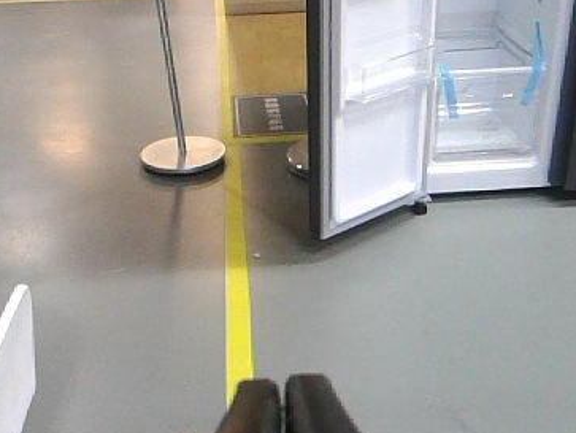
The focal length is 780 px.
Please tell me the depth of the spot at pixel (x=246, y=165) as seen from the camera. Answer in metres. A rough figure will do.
Around 2.5 meters.

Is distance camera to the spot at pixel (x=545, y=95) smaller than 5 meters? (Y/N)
Y.

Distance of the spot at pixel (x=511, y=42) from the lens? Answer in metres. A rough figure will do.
Around 2.3 meters.

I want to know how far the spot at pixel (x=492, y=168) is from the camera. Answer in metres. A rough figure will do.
Around 2.2 meters.

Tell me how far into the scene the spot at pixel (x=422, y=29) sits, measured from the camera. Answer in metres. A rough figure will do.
Around 1.9 meters.

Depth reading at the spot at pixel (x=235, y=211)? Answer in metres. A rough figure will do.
Around 2.2 meters.

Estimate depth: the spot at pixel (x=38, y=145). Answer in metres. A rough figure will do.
Around 2.7 meters.

